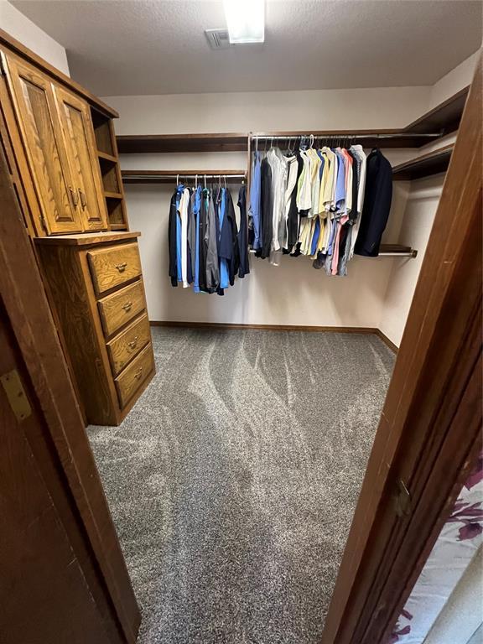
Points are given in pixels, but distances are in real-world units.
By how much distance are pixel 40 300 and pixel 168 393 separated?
65.8 inches

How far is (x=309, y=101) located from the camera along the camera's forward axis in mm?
2270

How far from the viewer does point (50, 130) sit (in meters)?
1.35

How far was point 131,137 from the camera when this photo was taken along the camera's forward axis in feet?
7.19

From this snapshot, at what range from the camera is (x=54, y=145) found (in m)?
1.38

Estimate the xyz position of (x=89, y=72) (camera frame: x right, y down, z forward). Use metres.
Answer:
(-1.21, -1.99, 2.01)

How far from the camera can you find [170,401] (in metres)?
1.92

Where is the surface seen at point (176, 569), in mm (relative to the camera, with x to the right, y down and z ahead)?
(-258, 982, 1000)

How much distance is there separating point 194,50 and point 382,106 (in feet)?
5.44

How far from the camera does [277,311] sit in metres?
3.00

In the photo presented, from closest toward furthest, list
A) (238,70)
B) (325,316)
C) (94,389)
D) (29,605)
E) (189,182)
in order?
(29,605), (94,389), (238,70), (189,182), (325,316)

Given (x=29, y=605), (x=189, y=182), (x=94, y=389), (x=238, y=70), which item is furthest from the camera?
(x=189, y=182)

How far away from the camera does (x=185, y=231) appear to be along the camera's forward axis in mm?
2297

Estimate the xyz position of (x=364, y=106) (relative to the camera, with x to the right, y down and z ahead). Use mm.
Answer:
(1096, -1919, 2250)

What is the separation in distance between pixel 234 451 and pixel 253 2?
247cm

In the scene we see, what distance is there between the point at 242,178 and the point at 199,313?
154cm

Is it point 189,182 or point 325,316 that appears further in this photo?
point 325,316

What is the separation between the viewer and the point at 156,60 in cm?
185

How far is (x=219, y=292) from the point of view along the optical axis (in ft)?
8.09

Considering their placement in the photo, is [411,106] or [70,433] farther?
[411,106]

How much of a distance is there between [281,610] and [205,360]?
177 centimetres

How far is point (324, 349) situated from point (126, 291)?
6.42 feet

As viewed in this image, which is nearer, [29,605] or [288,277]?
[29,605]
